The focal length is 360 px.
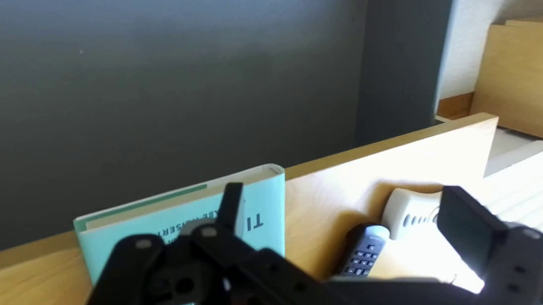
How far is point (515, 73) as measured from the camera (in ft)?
5.081

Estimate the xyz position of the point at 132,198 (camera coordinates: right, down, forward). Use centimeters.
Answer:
(-19.9, 6.6, 52.0)

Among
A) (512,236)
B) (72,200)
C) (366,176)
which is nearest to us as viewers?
(512,236)

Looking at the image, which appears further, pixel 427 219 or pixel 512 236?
pixel 427 219

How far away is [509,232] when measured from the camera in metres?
0.117

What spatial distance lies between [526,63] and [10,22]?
1757mm

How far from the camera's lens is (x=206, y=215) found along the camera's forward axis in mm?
277

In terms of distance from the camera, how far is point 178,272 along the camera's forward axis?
11.1cm

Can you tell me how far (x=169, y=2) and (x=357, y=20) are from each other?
0.306 m

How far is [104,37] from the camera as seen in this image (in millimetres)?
429

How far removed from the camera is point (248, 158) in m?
0.595

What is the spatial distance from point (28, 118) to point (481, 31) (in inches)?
67.58

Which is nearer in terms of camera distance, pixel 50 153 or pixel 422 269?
pixel 50 153

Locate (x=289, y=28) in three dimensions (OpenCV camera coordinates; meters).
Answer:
(0.026, -0.184, 0.544)

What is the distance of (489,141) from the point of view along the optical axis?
0.497 m

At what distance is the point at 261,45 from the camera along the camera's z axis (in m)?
0.533

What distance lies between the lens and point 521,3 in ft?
5.343

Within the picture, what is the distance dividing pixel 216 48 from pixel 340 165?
25.0cm

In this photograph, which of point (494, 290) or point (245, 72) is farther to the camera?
point (245, 72)

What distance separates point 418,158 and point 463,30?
1345 mm

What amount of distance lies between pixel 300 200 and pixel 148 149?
9.93 inches

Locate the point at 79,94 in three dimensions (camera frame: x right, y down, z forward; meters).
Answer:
(-0.230, -0.069, 0.437)

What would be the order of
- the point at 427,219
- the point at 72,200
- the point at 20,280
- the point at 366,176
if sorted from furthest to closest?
the point at 72,200
the point at 427,219
the point at 366,176
the point at 20,280
